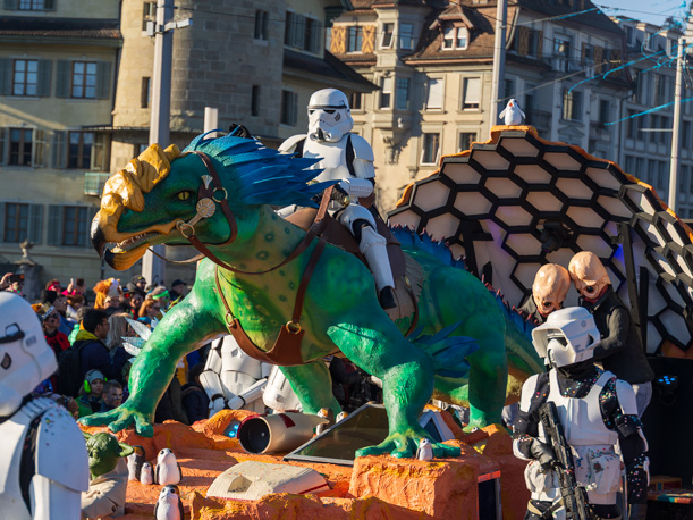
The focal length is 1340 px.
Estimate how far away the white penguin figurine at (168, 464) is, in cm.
734.4
